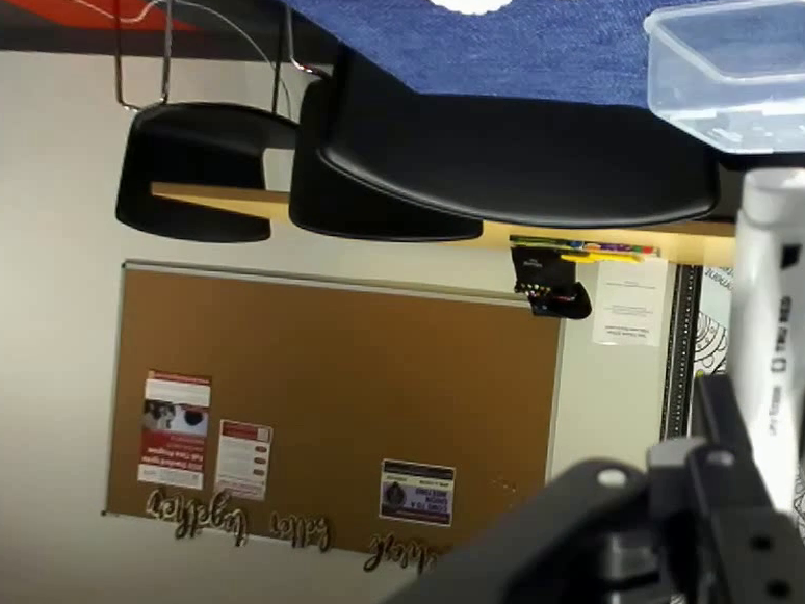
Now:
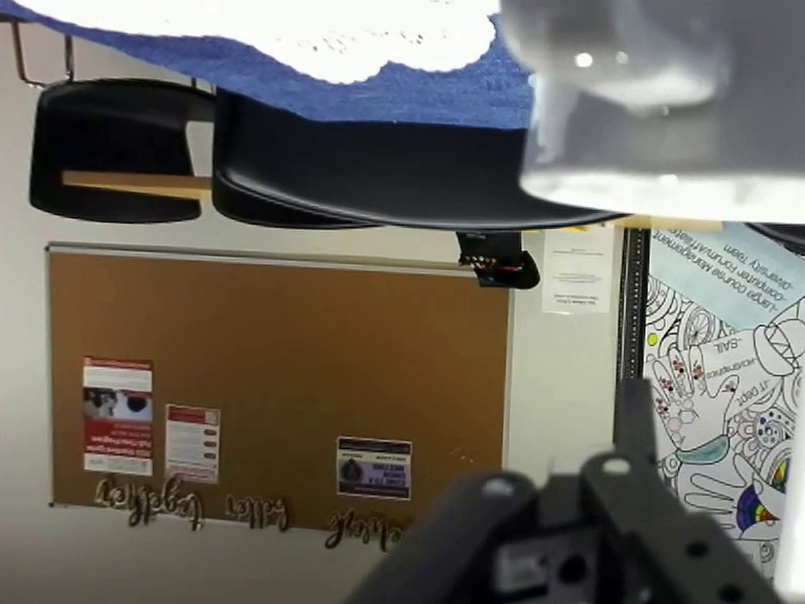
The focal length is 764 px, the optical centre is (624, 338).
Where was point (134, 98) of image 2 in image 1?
[219, 121]
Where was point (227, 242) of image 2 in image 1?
[291, 265]
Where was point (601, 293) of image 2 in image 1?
[652, 326]
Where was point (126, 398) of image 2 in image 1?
[184, 412]
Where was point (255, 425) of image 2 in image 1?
[304, 444]
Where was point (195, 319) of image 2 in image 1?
[255, 338]
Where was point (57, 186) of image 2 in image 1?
[145, 196]
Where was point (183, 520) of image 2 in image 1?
[228, 535]
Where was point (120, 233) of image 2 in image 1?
[192, 252]
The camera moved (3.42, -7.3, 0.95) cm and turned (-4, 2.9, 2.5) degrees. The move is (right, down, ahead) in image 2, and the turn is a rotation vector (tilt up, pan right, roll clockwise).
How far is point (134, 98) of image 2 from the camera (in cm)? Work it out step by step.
Same point in image 1: (219, 121)
Lens distortion: small
Without the rotation = (219, 121) rotated by (4, -2.9, -2.5) degrees = (147, 75)
Shift in y = 75 - 98 = -23 px
Pixels from centre = 75 - 338 = -263 px
Depth = (focal length * move down - pixels from centre * move ahead) / shift = (764 * (-7.3) - (-263) * 0.95) / (-23) = (-5577.2 - (-249.85)) / (-23) = -5327.35 / (-23) = 231.6 cm
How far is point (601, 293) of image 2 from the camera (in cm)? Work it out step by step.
Same point in image 1: (652, 326)
Lens distortion: small
Without the rotation = (652, 326) rotated by (4, -2.9, -2.5) degrees = (612, 272)
Shift in y = 272 - 293 = -21 px
Pixels from centre = 272 - 338 = -66 px
Depth = (focal length * move down - pixels from centre * move ahead) / shift = (764 * (-7.3) - (-66) * 0.95) / (-21) = (-5577.2 - (-62.7)) / (-21) = -5514.5 / (-21) = 262.6 cm
